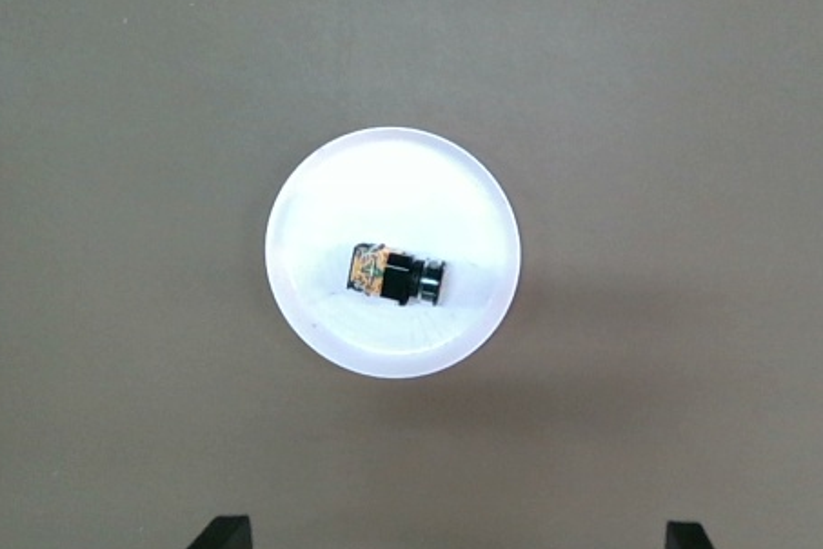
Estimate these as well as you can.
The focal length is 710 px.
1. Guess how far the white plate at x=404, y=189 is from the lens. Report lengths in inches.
20.4 inches
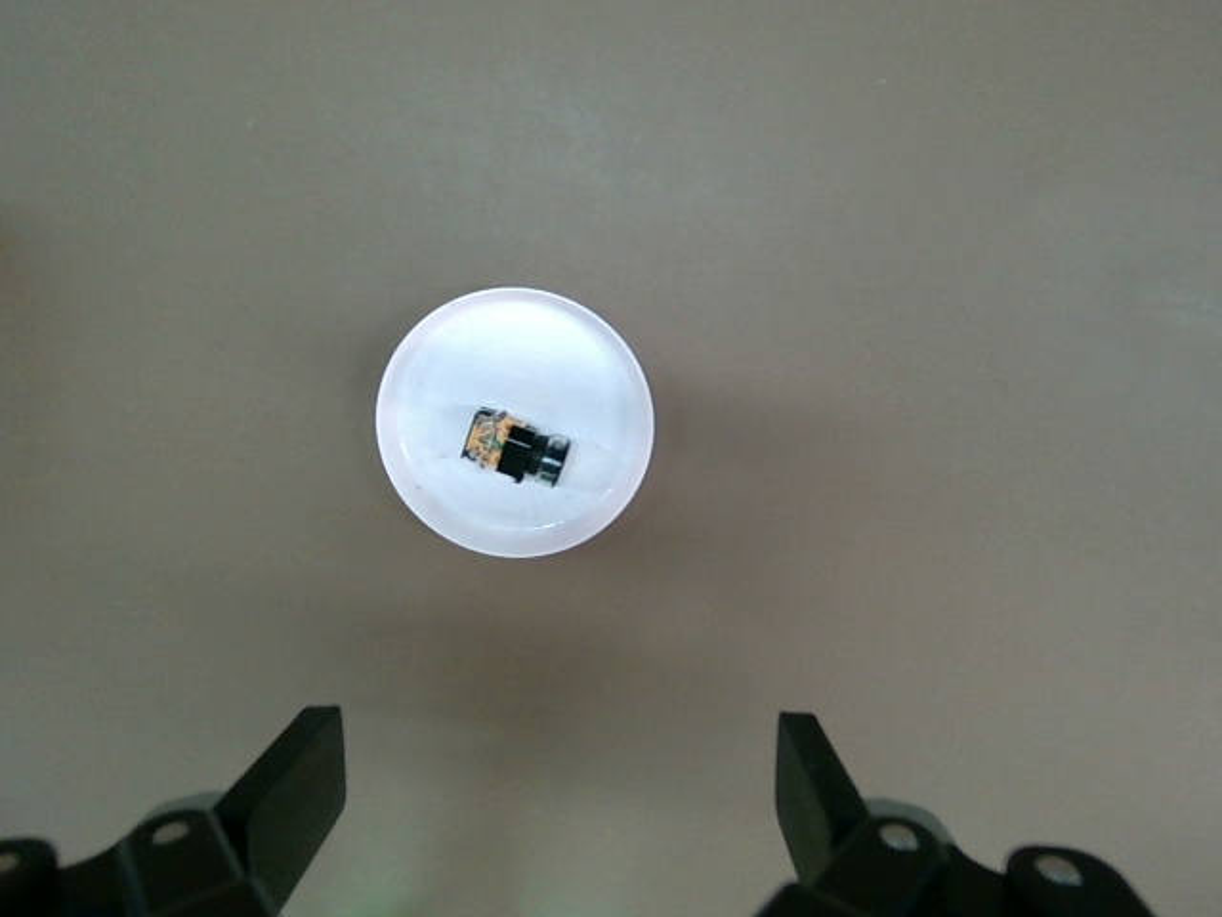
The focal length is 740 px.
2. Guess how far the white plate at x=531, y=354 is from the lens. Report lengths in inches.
19.5 inches
